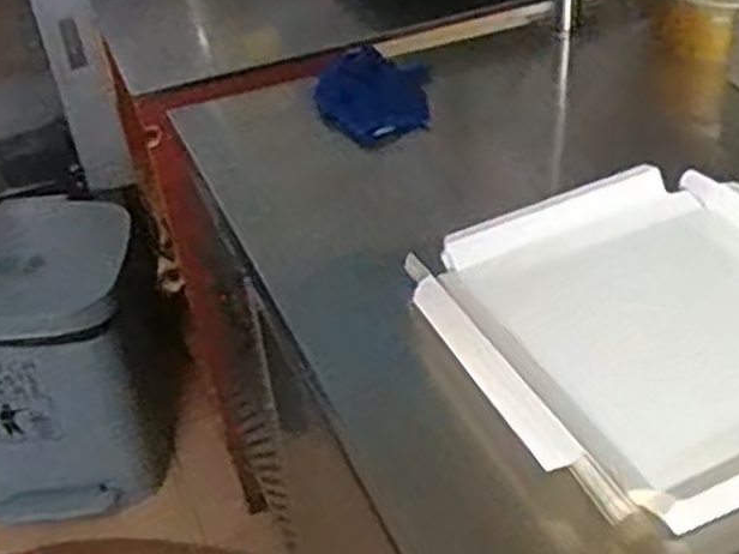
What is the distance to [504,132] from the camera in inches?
51.45

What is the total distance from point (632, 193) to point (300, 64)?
20.25 inches

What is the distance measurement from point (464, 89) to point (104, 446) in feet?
2.734

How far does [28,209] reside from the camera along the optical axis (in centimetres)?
150.6

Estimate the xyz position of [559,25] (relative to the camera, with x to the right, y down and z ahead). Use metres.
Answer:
(0.248, -0.327, 1.209)

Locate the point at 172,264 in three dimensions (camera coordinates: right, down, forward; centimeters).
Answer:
(-28.3, -1.8, 135.5)

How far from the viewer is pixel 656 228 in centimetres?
81.8

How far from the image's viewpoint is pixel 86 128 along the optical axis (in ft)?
5.428

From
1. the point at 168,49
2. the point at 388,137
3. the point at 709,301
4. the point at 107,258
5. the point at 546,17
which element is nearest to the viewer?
the point at 709,301

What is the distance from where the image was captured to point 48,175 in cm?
173.7

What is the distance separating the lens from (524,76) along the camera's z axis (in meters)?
1.286

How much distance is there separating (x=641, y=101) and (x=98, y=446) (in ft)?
3.333

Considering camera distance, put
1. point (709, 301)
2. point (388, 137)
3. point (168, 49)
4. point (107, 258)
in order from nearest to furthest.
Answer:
1. point (709, 301)
2. point (388, 137)
3. point (107, 258)
4. point (168, 49)

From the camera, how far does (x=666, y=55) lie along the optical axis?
1150mm

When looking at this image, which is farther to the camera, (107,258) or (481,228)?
(107,258)

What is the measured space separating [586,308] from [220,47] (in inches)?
37.49

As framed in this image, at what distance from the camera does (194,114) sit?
1.147 metres

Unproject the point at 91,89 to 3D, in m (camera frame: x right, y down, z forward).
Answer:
(-0.471, -0.319, 1.601)

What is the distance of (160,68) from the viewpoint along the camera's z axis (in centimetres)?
156.1

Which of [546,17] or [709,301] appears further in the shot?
[546,17]

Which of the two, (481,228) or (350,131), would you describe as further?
(350,131)

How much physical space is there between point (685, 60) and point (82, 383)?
979 millimetres

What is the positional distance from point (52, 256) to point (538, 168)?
0.733m
